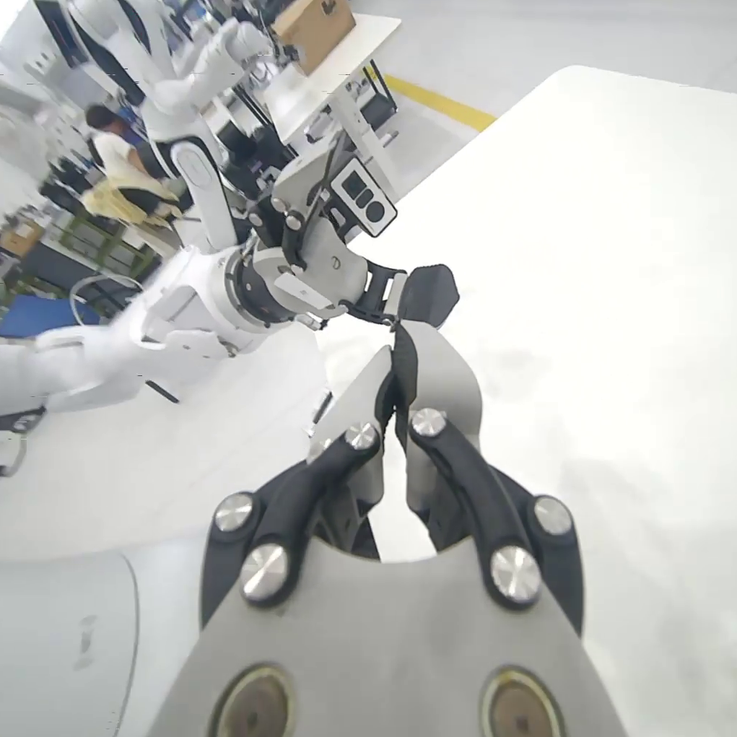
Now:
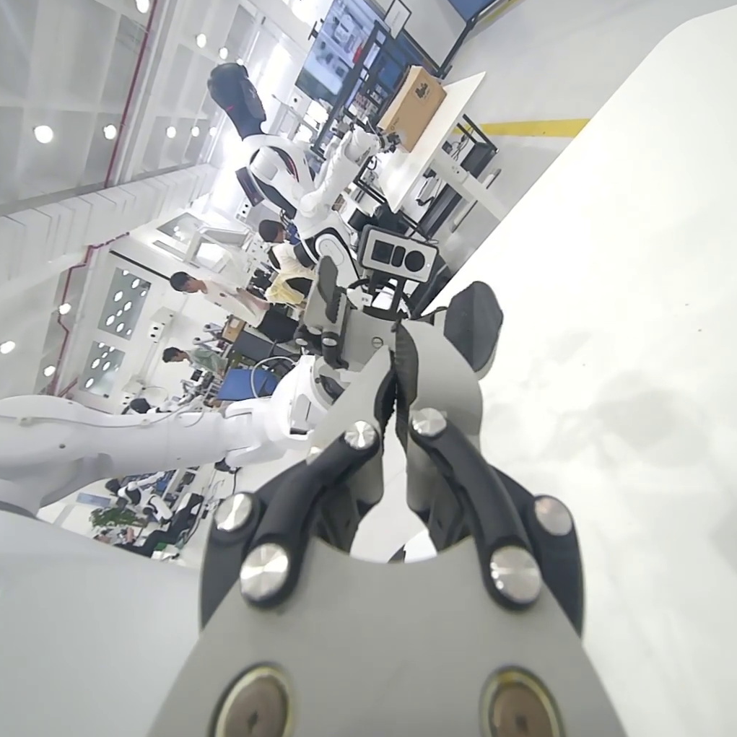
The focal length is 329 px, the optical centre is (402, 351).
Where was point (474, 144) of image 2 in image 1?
[375, 93]
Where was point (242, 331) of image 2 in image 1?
[37, 244]
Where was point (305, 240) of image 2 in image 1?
[156, 143]
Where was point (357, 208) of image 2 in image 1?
[231, 121]
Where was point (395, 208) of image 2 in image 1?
[285, 139]
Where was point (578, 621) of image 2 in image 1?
on the gripper
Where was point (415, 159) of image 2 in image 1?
[314, 87]
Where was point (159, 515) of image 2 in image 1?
out of view
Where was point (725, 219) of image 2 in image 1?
[576, 247]
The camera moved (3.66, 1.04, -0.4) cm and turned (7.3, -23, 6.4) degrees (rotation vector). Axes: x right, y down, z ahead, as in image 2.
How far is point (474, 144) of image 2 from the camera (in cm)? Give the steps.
Match in image 1: (375, 93)
Lens distortion: small
Without the rotation = (375, 93) rotated by (-7.3, 23, -6.4) degrees = (481, 146)
Shift in x = 481 - 474 = 7 px, too small to triangulate
Estimated depth ≈ 242.6 cm
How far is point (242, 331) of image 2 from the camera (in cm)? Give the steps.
Match in image 1: (37, 244)
Lens distortion: too large to triangulate
Estimated depth ≈ 459.5 cm
